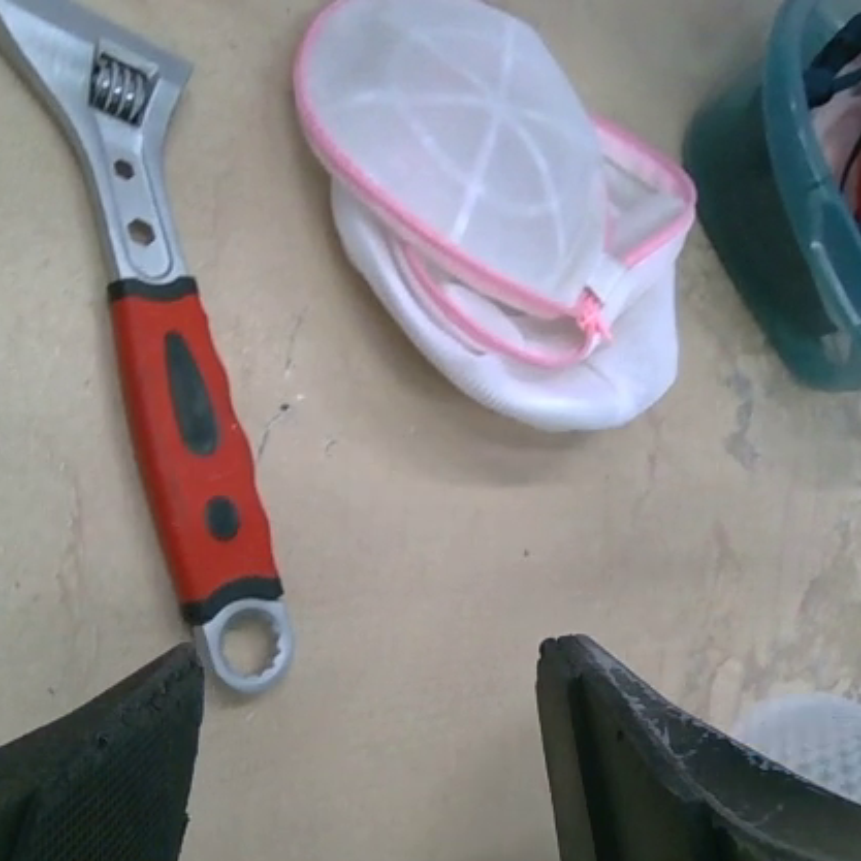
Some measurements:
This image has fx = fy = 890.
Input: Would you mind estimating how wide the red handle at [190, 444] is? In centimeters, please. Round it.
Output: 3 centimeters
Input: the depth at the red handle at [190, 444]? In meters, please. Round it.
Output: 0.27 meters
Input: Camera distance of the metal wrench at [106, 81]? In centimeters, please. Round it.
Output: 28 centimeters
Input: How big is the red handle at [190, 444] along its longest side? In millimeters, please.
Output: 102 millimeters
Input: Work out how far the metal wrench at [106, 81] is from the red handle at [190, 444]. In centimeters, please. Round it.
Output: 12 centimeters
